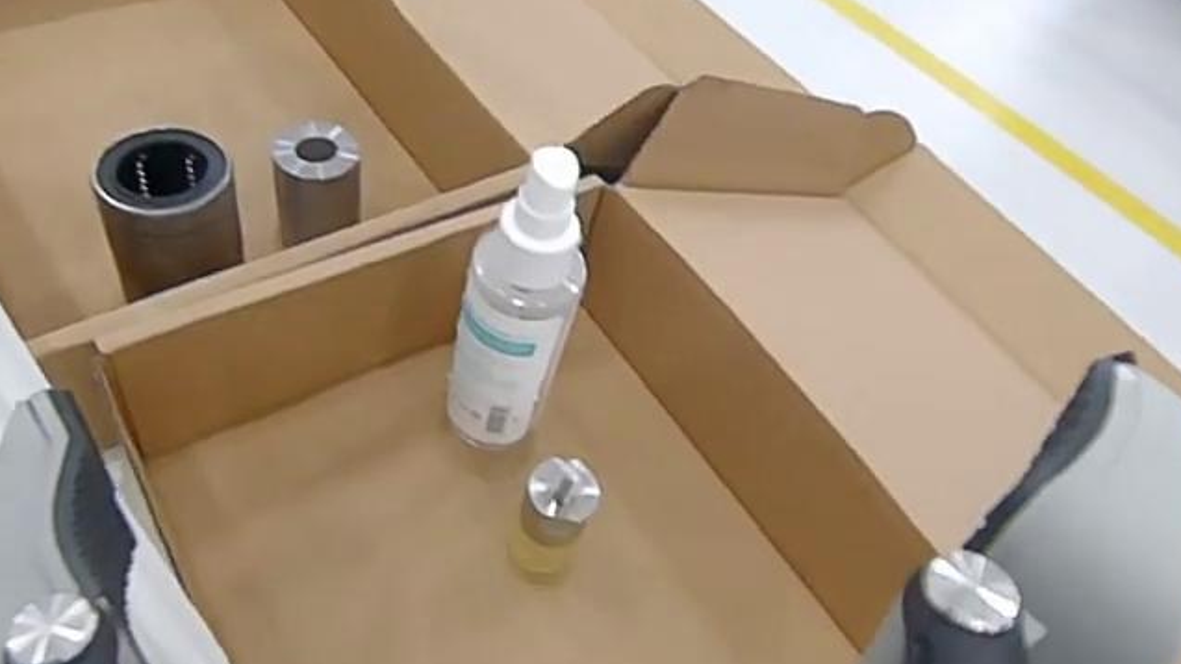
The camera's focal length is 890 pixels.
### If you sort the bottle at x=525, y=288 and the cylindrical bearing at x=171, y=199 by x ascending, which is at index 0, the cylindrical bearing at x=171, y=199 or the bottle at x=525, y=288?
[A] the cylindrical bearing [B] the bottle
A

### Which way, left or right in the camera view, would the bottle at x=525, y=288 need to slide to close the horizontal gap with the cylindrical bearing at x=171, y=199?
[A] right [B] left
B

